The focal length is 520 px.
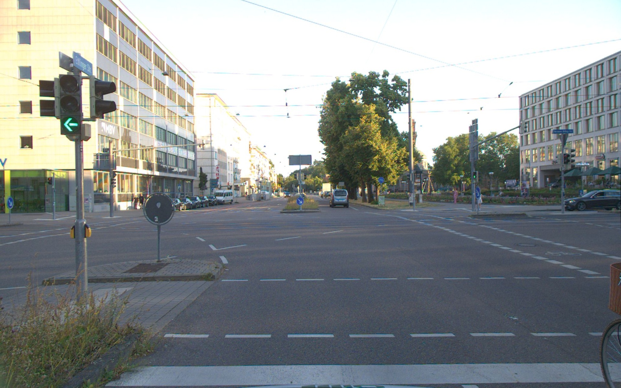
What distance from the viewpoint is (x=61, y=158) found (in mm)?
52238

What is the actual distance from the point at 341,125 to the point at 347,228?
50169 millimetres

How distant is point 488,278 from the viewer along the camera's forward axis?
9668 mm

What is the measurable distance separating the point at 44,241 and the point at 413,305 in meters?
16.1

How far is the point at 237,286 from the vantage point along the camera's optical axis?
356 inches

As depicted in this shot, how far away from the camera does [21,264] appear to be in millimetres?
13148

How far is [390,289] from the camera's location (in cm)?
865

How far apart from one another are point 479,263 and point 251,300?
6039 millimetres

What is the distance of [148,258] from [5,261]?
158 inches

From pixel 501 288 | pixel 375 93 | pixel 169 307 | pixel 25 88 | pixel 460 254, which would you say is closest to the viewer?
pixel 169 307

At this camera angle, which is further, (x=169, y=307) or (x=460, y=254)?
(x=460, y=254)

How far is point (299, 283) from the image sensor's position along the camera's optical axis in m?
9.32

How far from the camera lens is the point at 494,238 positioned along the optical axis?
1690cm

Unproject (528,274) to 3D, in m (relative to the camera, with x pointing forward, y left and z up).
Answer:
(10.25, -4.18, -1.58)

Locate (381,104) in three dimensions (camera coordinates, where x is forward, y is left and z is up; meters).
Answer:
(63.88, -8.09, 10.05)

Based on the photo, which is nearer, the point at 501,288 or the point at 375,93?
the point at 501,288

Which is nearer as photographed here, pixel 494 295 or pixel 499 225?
pixel 494 295

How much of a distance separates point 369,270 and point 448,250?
4.29 metres

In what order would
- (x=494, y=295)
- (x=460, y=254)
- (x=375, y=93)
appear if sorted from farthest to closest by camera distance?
1. (x=375, y=93)
2. (x=460, y=254)
3. (x=494, y=295)

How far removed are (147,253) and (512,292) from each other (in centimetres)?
986

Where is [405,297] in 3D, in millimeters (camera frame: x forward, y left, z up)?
(8029, -1381, -1562)

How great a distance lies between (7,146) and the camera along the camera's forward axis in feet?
171

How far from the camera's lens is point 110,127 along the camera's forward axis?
56713 mm
